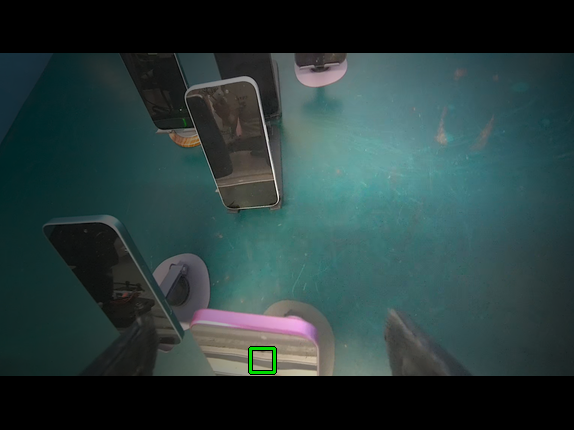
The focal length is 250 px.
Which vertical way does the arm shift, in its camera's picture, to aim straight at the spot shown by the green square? Down.
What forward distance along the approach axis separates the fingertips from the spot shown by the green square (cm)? 2.7 centimeters.
